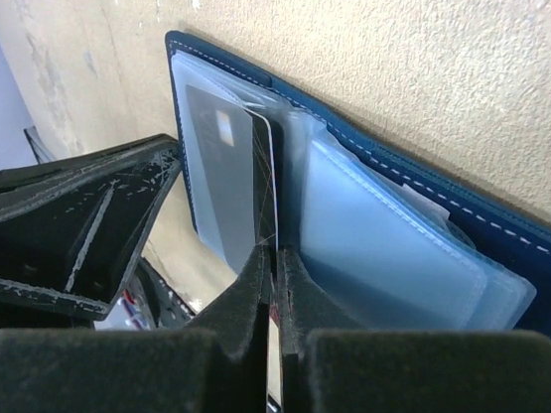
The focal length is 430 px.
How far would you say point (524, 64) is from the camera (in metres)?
0.075

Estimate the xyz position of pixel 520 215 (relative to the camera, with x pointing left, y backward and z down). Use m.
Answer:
(-0.049, -0.085, 0.002)

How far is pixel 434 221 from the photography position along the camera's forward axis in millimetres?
94

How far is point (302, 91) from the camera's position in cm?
12.1

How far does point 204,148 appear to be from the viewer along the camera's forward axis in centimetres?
16.4

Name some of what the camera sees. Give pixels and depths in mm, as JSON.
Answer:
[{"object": "card", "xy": [220, 176], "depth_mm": 160}]

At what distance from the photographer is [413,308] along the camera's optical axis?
4.10 inches

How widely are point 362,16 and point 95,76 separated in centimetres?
22.4

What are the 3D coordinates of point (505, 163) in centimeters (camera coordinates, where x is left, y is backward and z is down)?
(-4.6, -8.5, -0.9)

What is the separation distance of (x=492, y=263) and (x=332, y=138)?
49mm

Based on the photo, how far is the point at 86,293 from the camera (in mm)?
190

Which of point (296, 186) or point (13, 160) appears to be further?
point (13, 160)

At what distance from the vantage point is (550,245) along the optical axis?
3.12 inches

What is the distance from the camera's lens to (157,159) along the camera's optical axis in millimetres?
192

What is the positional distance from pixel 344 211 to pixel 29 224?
0.132 meters

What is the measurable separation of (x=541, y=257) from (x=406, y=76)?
0.151ft

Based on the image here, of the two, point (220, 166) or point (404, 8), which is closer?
point (404, 8)

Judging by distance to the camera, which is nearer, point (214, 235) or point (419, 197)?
point (419, 197)
